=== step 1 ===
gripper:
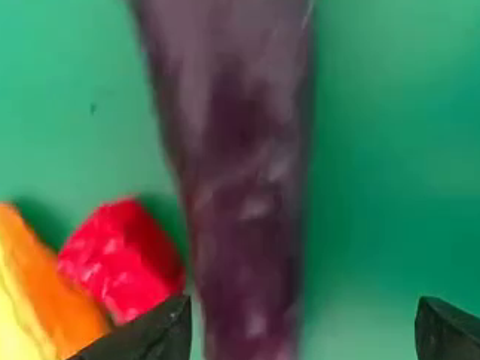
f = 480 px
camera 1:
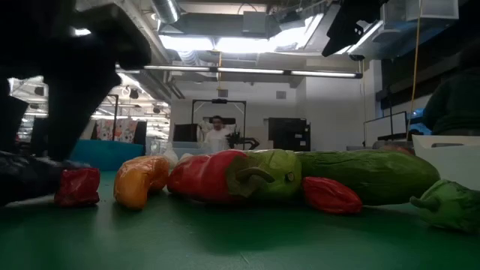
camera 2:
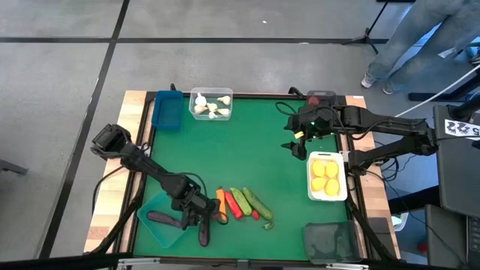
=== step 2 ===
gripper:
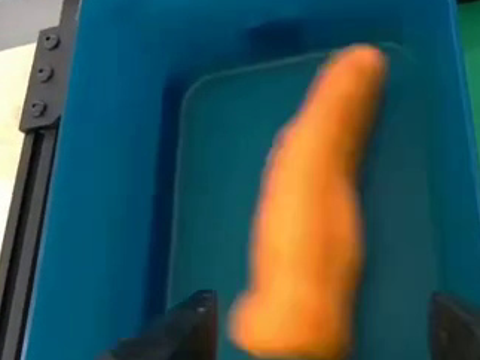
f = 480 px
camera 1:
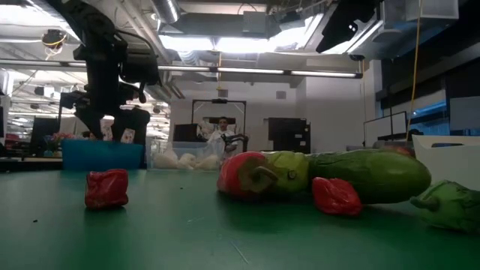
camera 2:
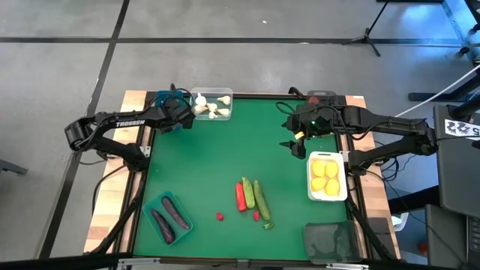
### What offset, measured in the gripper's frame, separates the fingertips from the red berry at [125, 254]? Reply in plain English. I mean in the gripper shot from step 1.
The three-part move needed to put the fingertips on the red berry at [125, 254] is 4.6 cm to the left, 0.7 cm up and 1.7 cm forward.

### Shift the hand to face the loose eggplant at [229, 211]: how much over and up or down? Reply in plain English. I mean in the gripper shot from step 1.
The planar move that aligns the end effector with the loose eggplant at [229, 211] is 1.8 cm to the left and 2.3 cm up.

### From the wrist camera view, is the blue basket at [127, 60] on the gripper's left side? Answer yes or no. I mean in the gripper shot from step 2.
Yes.

